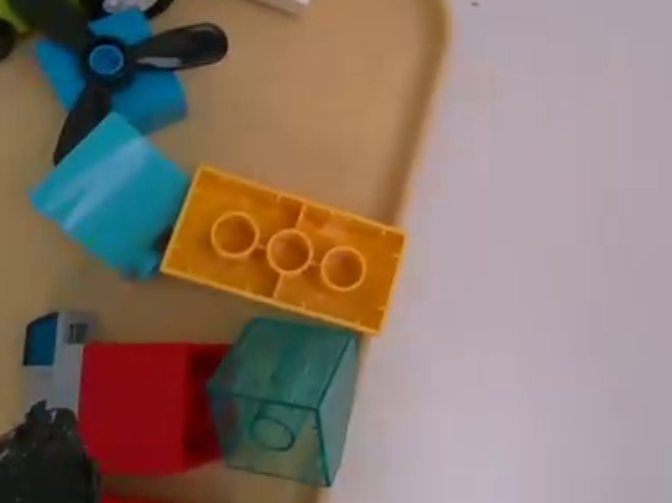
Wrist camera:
Splitting the picture with one vertical line so the black propeller and the teal block at (282, 392) land on different sides, which side gets the black propeller: right or left?
Answer: left
Pushing the black propeller from its left side in the image, would it travel toward the edge or the middle of the photo?
Answer: the middle
